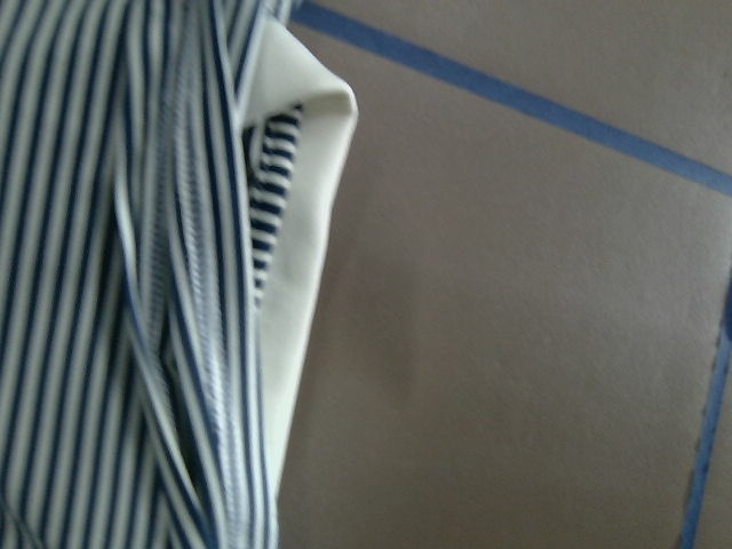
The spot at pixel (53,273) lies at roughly 17.3 cm from the camera.
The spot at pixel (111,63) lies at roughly 17.8 cm from the camera.
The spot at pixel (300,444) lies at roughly 21.1 cm from the camera.
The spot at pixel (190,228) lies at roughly 18.2 cm from the camera.
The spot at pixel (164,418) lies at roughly 18.0 cm from the camera.
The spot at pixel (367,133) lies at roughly 21.8 cm from the camera.
